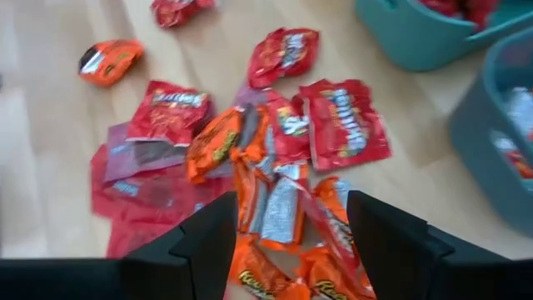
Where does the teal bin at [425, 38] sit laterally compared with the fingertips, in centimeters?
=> 10.9 to the right
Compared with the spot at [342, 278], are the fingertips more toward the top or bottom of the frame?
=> top
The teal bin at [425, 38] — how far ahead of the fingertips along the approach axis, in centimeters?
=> 12.5
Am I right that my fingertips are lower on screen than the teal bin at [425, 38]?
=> yes
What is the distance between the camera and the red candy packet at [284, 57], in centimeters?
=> 26.1
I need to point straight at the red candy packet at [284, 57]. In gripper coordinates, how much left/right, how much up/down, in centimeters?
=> 0.5 to the right / 4.9 up
